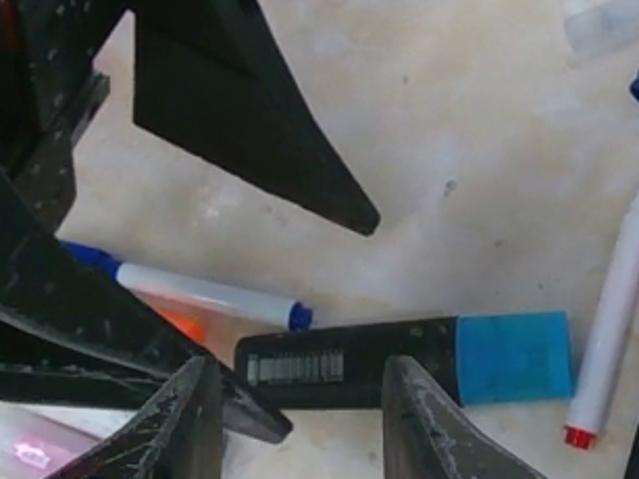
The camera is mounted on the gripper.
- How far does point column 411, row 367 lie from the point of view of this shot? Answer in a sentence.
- The z-distance from the camera to point column 411, row 367 is 0.135 m.
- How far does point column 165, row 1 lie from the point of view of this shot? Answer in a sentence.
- The z-distance from the camera to point column 165, row 1 is 0.209 m.
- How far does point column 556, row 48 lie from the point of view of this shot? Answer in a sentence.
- The z-distance from the camera to point column 556, row 48 is 0.304 m.
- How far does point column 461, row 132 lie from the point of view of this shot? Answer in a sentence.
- The z-distance from the camera to point column 461, row 132 is 0.305 m.
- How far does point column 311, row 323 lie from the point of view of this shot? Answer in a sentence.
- The z-distance from the camera to point column 311, row 323 is 0.299 m.
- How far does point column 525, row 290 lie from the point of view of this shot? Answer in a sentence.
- The z-distance from the camera to point column 525, row 290 is 0.282 m.
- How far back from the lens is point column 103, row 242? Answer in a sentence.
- In this image, the depth of point column 103, row 242 is roughly 0.335 m.
